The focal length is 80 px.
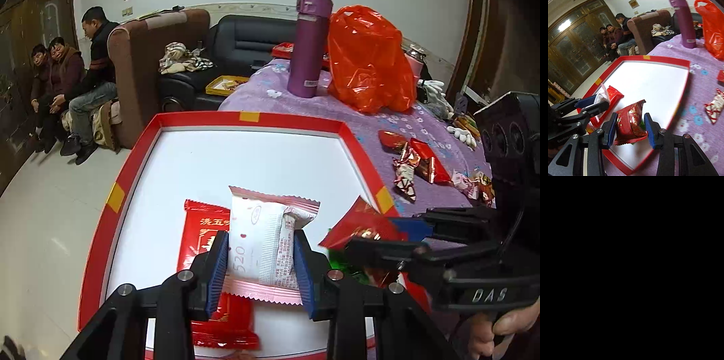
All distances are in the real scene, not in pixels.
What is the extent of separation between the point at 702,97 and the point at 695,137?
0.285 feet

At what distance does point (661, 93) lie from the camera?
0.180 m

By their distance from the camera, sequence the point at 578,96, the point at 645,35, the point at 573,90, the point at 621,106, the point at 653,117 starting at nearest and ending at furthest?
the point at 653,117, the point at 621,106, the point at 645,35, the point at 578,96, the point at 573,90

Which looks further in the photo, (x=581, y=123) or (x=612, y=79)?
(x=612, y=79)

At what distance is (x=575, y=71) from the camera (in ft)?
7.652

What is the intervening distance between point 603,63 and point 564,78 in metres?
1.572

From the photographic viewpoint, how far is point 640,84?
0.719 feet

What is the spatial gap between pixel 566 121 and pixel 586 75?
10.158 ft

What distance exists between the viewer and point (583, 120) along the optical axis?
0.098 metres

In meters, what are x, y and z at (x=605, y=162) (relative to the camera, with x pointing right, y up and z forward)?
(-0.062, -0.158, 0.119)

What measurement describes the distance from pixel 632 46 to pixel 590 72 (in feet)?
6.456

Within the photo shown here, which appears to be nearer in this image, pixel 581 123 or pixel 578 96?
pixel 581 123

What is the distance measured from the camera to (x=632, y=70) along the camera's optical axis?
27.3 centimetres

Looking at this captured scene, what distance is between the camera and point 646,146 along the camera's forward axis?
119 millimetres

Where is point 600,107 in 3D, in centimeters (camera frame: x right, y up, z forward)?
(-6.4, -3.4, 13.9)

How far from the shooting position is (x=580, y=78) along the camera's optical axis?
252.9 centimetres

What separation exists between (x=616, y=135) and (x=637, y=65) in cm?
23.5

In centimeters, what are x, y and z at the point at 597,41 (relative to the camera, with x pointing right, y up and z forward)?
(-130.2, 163.8, 239.2)

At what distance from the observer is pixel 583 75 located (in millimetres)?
2569

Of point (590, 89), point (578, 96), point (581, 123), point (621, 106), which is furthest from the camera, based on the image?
point (578, 96)

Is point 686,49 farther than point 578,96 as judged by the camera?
No

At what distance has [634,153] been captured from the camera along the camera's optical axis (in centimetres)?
11.7

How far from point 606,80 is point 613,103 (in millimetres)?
131
